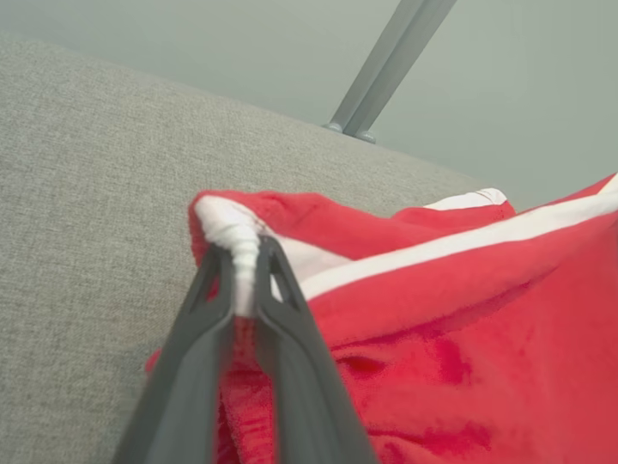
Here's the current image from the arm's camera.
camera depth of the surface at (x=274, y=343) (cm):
7.5
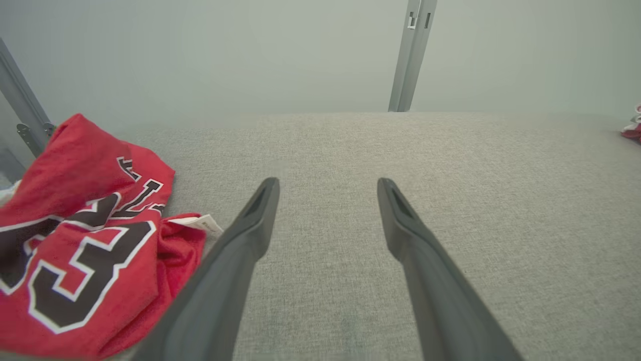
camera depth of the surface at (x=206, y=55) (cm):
59.7
